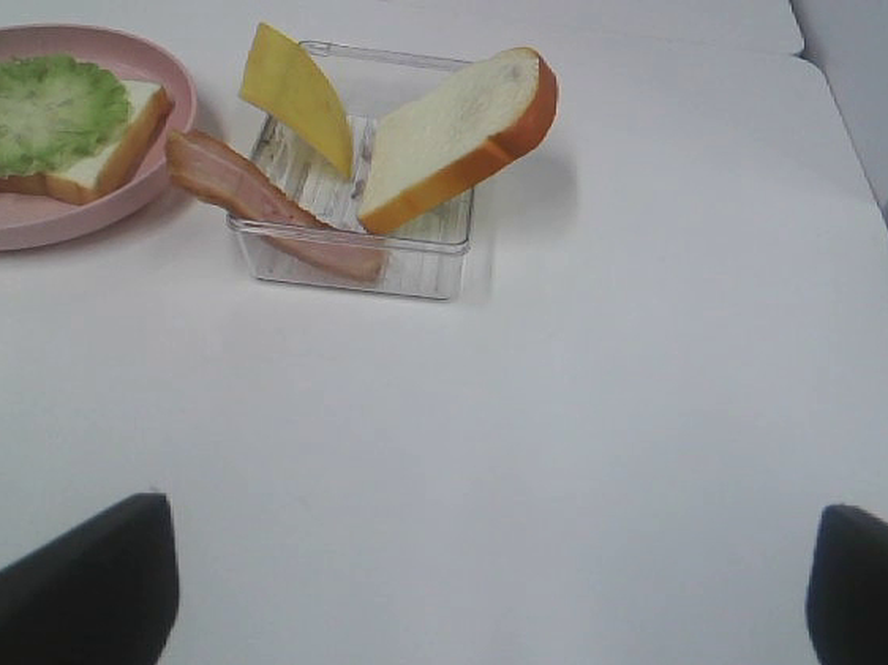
> What is the remaining forward travel for the fingers to reach the bread slice at (x=492, y=111)? [inches]
About 14.3 inches
> Report the horizontal and vertical correction that brings the gripper in line with the yellow cheese slice at (x=285, y=82). [inches]
Left 4.9 inches, up 2.0 inches
> What is the depth gap between the gripper fingertips and the yellow cheese slice at (x=285, y=82), along the approach direction only? [inches]
About 16.5 inches
